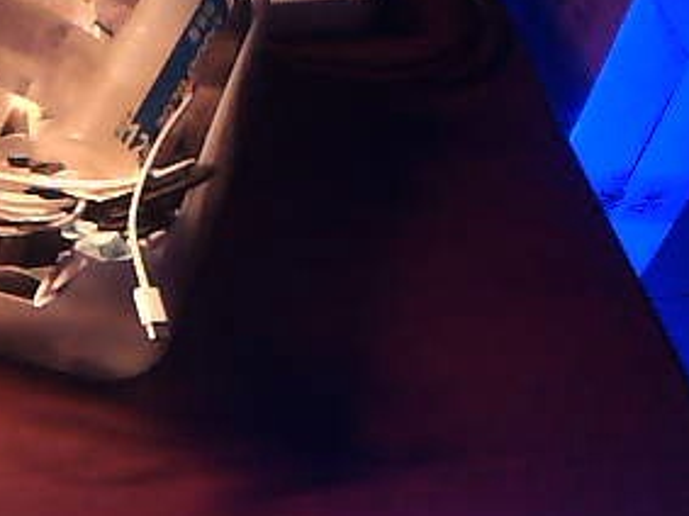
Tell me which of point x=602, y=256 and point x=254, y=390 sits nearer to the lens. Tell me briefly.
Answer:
Depth-wise, of point x=602, y=256 and point x=254, y=390, the nearer is point x=254, y=390.
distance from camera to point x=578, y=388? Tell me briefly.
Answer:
The distance from the camera to point x=578, y=388 is 20.7 inches.
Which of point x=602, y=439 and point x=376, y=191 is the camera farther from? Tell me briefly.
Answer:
Measured from the camera, the farther of point x=602, y=439 and point x=376, y=191 is point x=376, y=191.
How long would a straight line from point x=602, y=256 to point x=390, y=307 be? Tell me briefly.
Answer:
In the real scene, point x=602, y=256 and point x=390, y=307 are separated by 4.8 inches, point to point.
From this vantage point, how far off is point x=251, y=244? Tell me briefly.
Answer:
Point x=251, y=244 lies at roughly 21.6 inches from the camera.
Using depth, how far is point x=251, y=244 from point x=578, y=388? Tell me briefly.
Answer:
The actual distance between point x=251, y=244 and point x=578, y=388 is close to 6.7 inches.
